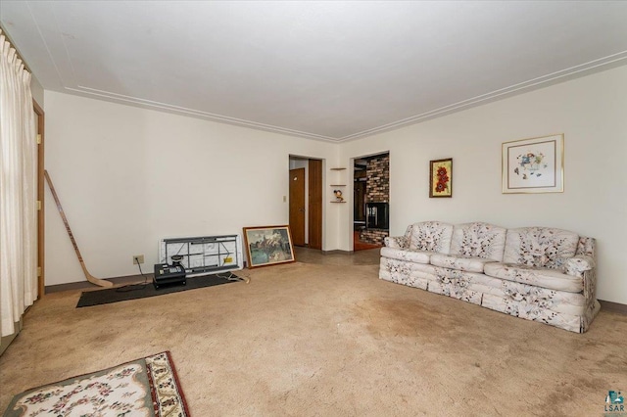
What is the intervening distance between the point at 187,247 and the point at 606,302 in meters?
5.66

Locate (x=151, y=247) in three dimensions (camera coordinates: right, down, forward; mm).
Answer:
(-2603, 621, 4445)

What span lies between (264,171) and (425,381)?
4.59 m

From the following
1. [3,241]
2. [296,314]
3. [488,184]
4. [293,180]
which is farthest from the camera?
[293,180]

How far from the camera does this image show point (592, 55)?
9.29ft

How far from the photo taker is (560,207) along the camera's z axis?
3453 millimetres

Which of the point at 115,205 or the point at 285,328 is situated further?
the point at 115,205

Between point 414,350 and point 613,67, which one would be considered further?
point 613,67

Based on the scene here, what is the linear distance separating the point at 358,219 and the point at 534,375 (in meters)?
8.03

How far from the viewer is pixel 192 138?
189 inches

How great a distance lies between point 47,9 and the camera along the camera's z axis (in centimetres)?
217

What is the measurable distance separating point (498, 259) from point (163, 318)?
4.03 meters

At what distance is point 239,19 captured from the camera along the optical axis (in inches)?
88.4

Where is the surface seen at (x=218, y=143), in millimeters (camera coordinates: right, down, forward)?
(-1735, -1196, 5082)

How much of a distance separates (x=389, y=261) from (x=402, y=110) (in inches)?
95.4

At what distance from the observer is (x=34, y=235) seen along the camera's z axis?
10.6ft

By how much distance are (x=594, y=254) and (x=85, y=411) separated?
182 inches

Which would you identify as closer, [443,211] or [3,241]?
[3,241]

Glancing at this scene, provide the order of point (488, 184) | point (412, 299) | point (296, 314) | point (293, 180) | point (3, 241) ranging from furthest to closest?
point (293, 180) → point (488, 184) → point (412, 299) → point (296, 314) → point (3, 241)

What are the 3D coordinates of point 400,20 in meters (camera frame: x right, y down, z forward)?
(0.71, -1.54, 2.26)

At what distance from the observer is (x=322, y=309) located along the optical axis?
309 cm

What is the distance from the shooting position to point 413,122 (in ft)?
16.5

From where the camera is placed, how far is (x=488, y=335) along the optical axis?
2.52 m
